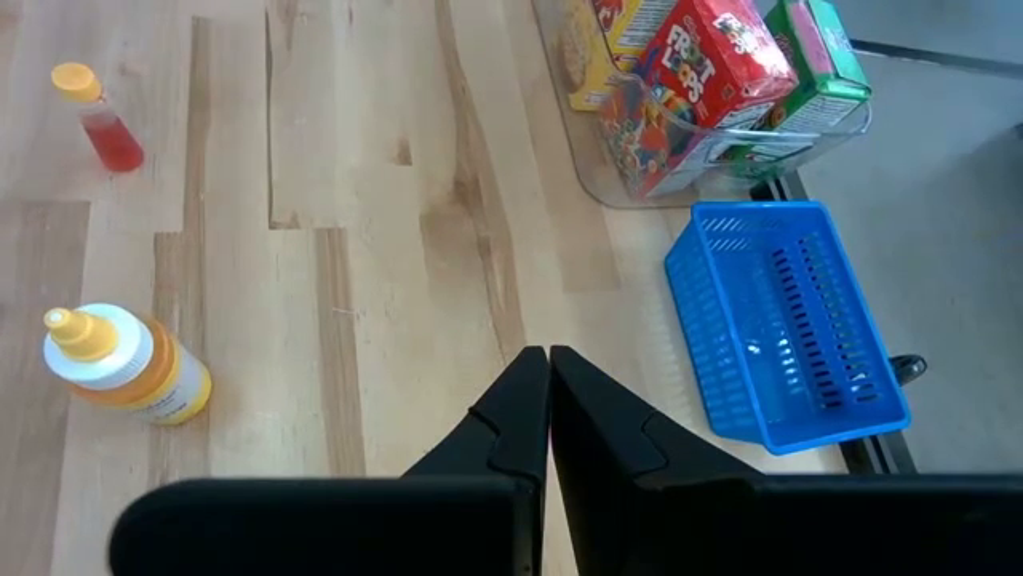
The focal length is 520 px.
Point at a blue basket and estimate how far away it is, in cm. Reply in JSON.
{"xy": [801, 392], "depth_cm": 36.3}
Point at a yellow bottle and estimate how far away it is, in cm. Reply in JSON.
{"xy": [130, 368], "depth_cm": 18.0}
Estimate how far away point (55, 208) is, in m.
0.271
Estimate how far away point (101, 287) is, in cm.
26.4
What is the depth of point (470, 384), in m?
0.302
